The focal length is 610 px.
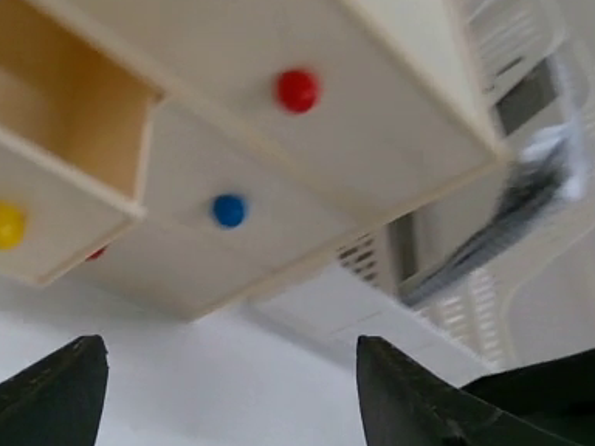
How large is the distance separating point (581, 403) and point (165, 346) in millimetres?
259

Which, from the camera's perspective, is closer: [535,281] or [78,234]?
[78,234]

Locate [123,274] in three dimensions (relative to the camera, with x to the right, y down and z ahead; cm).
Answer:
(-11.2, 3.3, 38.2)

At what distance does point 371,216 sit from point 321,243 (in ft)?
0.123

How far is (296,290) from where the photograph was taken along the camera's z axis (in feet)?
1.567

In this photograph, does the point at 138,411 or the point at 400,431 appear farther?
the point at 138,411

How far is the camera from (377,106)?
11.10 inches

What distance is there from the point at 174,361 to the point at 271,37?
24.3 cm

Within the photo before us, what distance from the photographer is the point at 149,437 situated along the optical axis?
362 mm

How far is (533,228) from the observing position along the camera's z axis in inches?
17.95

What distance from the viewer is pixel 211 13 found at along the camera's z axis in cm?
23.5

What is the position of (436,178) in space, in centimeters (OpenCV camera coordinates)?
(7.2, -2.2, 32.8)

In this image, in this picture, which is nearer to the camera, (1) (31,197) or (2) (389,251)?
(1) (31,197)

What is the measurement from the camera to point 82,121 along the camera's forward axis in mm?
286

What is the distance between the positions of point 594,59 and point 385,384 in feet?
2.429

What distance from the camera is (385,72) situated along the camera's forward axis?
0.874ft

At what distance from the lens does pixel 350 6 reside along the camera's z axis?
9.46 inches

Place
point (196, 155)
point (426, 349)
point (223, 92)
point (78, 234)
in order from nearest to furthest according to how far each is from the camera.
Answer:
point (78, 234) → point (223, 92) → point (196, 155) → point (426, 349)

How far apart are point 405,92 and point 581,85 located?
17.41 inches

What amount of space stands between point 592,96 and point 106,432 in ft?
1.882

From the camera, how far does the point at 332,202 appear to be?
1.110ft

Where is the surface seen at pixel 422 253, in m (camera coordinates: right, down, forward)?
(0.103, 0.026, 0.514)

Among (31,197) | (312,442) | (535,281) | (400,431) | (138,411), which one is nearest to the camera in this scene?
(400,431)
